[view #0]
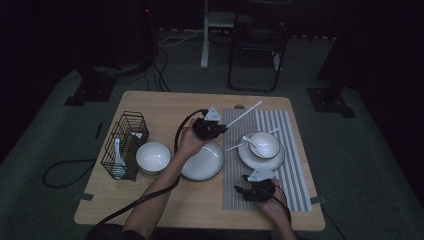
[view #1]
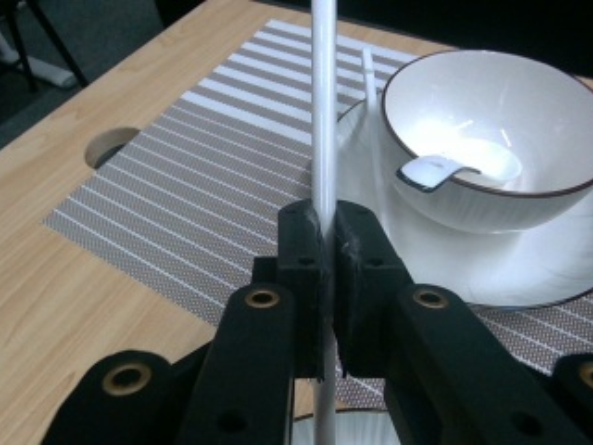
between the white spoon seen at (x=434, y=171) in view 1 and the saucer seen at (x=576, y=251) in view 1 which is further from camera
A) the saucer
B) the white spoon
A)
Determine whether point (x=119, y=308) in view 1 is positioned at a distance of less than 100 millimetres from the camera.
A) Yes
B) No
B)
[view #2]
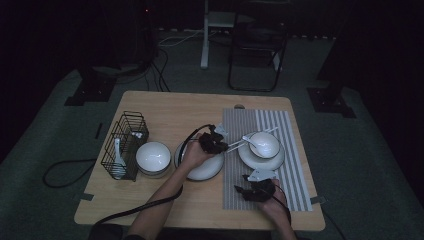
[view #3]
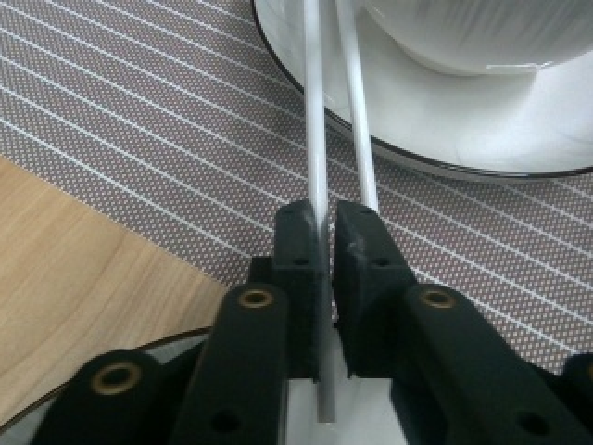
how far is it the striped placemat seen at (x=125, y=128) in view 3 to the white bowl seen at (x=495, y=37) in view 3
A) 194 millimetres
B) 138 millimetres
B)
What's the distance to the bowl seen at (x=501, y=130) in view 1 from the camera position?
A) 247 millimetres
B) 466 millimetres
A)
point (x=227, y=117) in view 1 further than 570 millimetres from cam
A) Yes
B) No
B)
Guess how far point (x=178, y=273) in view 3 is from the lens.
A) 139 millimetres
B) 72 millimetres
A)
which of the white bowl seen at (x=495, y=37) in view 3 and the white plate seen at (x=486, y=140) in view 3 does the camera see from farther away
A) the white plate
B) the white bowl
A)
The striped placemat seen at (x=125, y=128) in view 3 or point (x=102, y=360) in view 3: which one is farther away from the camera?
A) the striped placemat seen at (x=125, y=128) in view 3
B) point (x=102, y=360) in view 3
A)
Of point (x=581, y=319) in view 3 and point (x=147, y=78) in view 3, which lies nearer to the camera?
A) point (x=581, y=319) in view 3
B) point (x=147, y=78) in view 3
A)
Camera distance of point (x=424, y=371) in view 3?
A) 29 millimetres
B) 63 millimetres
B)
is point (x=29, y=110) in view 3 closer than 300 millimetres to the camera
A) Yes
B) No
A)
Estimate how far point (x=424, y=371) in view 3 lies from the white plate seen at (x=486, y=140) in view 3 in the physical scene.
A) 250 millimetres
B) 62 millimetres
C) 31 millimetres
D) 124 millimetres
D)
